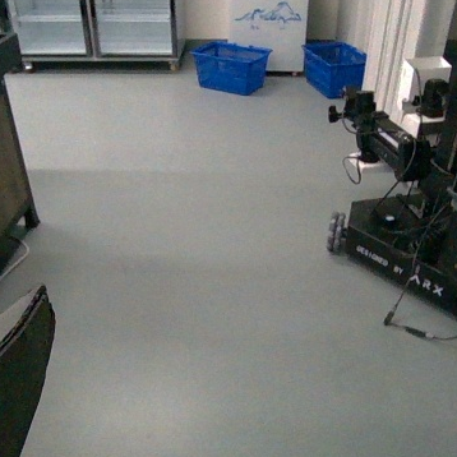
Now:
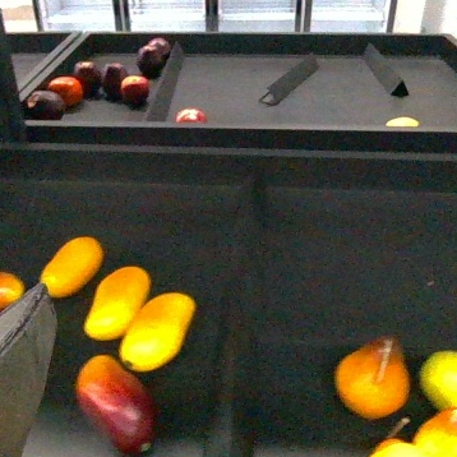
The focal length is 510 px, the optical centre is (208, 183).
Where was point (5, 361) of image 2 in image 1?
on the gripper
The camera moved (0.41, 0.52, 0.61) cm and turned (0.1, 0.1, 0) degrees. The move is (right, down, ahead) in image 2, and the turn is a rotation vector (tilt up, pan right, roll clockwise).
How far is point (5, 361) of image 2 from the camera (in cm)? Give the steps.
In image 1: it moves with the camera, so can't triangulate
Estimated depth ≈ 8.2 cm
